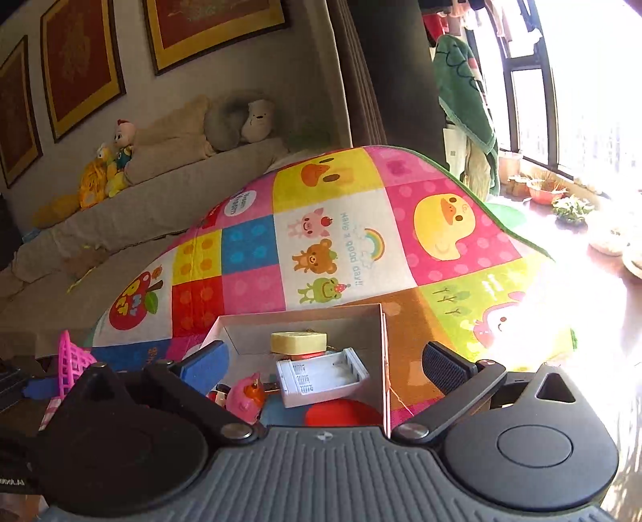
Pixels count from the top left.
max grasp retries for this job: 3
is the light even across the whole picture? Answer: no, the window side on the right is blown out while the left side is much dimmer.
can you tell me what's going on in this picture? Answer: a black gripper is facing an open box of small items in front of a colorful cartoon play mat, with a sofa holding plush toys and a bright window behind.
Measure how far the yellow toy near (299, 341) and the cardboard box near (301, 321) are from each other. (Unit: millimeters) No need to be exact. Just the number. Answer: 60
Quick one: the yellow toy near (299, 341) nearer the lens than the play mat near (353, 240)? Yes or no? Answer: yes
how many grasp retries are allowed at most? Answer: up to 3 grasp retries are allowed.
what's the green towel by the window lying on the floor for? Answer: it's hanging up, not on the floor
